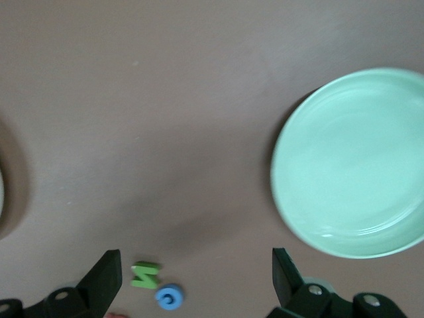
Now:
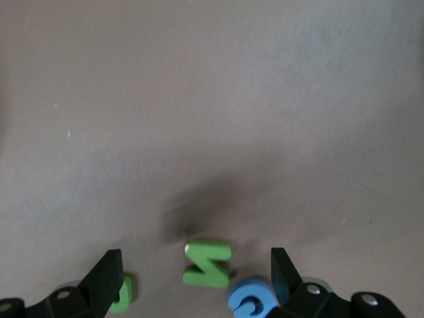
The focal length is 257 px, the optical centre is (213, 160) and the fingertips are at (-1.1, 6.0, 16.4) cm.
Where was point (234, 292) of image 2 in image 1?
[158, 291]
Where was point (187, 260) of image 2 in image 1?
[132, 273]
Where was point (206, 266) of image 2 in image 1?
[144, 277]
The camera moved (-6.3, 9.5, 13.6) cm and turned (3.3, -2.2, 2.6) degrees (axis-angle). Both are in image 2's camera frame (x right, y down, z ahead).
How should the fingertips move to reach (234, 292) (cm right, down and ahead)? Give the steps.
In image 1: (158, 291)
Lens distortion: small
Without the rotation = (158, 291) rotated by (-3.3, 2.2, -2.6) degrees = (173, 311)
Shift in x = 173 − 234 = -61 px
Pixels from centre = 173 − 213 = -40 px
Depth = (focal length × move right − pixels from centre × move ahead) ÷ shift = (257 × (-6.3) − (-40) × 13.6) ÷ (-61) = (-1619.1 − (-544)) ÷ (-61) = -1075.1 ÷ (-61) = 17.6 cm
Right of the camera = (x − centre x) × depth ÷ focal length = (234 − 213) × 17.6 ÷ 257 = 1.4 cm
Down from the camera = (y − centre y) × depth ÷ focal length = (292 − 160) × 17.6 ÷ 257 = 9.0 cm
Offset = (right, down, depth) − fingertips = (1.4, 9.0, 17.6) − (-1.1, 6.0, 16.4) = (2.5, 3.0, 1.2) cm
Between the fingers? no
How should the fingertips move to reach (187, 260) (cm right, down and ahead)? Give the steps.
In image 1: (132, 273)
Lens distortion: small
Without the rotation = (132, 273) rotated by (-3.3, 2.2, -2.6) degrees = (146, 293)
Shift in x = 146 − 187 = -41 px
Pixels from centre = 146 − 213 = -67 px
Depth = (focal length × move right − pixels from centre × move ahead) ÷ shift = (257 × (-6.3) − (-67) × 13.6) ÷ (-41) = (-1619.1 − (-911.2)) ÷ (-41) = -707.9 ÷ (-41) = 17.3 cm
Right of the camera = (x − centre x) × depth ÷ focal length = (187 − 213) × 17.3 ÷ 257 = -1.8 cm
Down from the camera = (y − centre y) × depth ÷ focal length = (260 − 160) × 17.3 ÷ 257 = 6.7 cm
Offset = (right, down, depth) − fingertips = (-1.8, 6.7, 17.3) − (-1.1, 6.0, 16.4) = (-0.7, 0.7, 0.9) cm
Between the fingers? maybe
